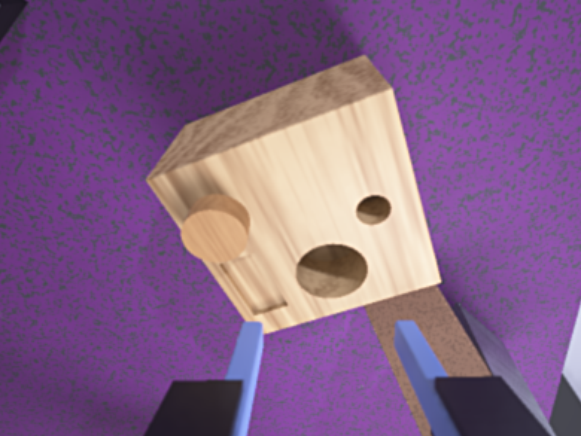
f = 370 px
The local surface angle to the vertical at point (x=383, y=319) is 23 deg.
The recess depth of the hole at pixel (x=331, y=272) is 3 cm.
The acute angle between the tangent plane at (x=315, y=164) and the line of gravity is 90 deg.
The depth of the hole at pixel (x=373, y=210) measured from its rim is 2 cm.
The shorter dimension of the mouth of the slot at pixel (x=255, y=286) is 2 cm.
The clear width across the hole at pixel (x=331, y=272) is 4 cm.
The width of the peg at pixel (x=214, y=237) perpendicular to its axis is 3 cm.
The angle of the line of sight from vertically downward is 34 deg.
